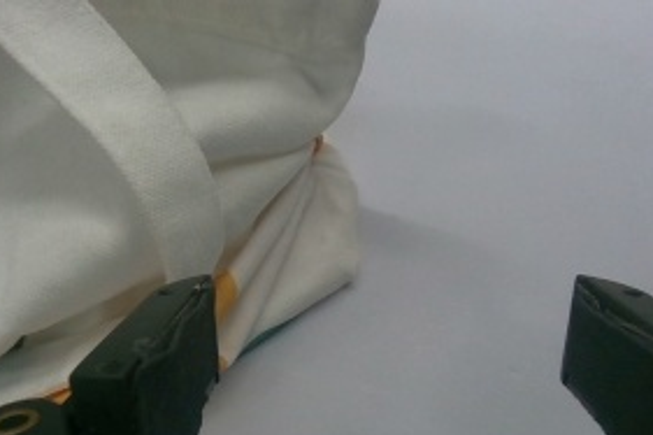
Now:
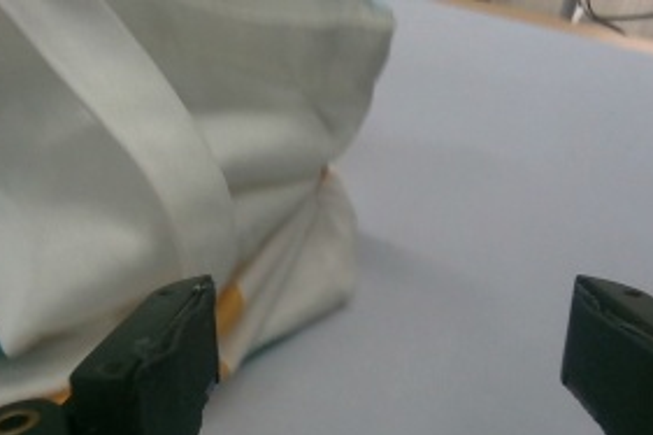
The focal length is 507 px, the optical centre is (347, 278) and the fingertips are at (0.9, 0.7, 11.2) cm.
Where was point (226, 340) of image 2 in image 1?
[224, 334]
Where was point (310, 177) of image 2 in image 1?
[302, 148]
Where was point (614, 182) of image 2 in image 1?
[637, 141]
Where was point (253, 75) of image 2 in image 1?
[231, 39]
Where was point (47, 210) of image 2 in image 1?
[19, 204]
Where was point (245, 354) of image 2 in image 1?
[243, 346]
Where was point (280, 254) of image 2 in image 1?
[275, 235]
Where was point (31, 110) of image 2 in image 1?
out of view
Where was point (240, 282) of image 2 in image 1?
[233, 269]
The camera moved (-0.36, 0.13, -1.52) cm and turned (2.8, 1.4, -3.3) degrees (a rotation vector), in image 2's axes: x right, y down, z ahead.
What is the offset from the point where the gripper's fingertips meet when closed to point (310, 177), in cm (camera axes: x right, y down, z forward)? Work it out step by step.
Same point in image 1: (302, 148)
Lens distortion: small
Corrected for the turn = (302, 148) rotated by (-2.8, -1.4, 3.3) degrees = (297, 171)
Disparity in x = 297 - 310 = -13 px
Pixels from centre = 297 - 347 = -50 px
Depth = (focal length * move right - pixels from centre * move ahead) / disparity = (507 * (-0.36) - (-50) * (-1.52)) / (-13) = (-182.52 - 76) / (-13) = -258.52 / (-13) = 19.9 cm
Right of the camera = (x - centre x) * depth / focal length = (310 - 347) * 19.9 / 507 = -1.5 cm
Down from the camera = (y - centre y) * depth / focal length = (177 - 278) * 19.9 / 507 = -4.0 cm
Offset = (right, down, depth) - fingertips = (-1.5, -4.0, 19.9) - (0.9, 0.7, 11.2) = (-2.4, -4.7, 8.7) cm
Between the fingers? no
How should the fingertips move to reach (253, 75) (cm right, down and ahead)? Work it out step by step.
Same point in image 1: (231, 39)
Lens distortion: small
Corrected for the turn = (231, 39) rotated by (-2.8, -1.4, 3.3) degrees = (234, 61)
Disparity in x = 234 - 253 = -19 px
Pixels from centre = 234 - 347 = -113 px
Depth = (focal length * move right - pixels from centre * move ahead) / disparity = (507 * (-0.36) - (-113) * (-1.52)) / (-19) = (-182.52 - 171.76) / (-19) = -354.28 / (-19) = 18.6 cm
Right of the camera = (x - centre x) * depth / focal length = (253 - 347) * 18.6 / 507 = -3.4 cm
Down from the camera = (y - centre y) * depth / focal length = (75 - 278) * 18.6 / 507 = -7.4 cm
Offset = (right, down, depth) - fingertips = (-3.4, -7.4, 18.6) - (0.9, 0.7, 11.2) = (-4.3, -8.1, 7.4) cm
Between the fingers? no
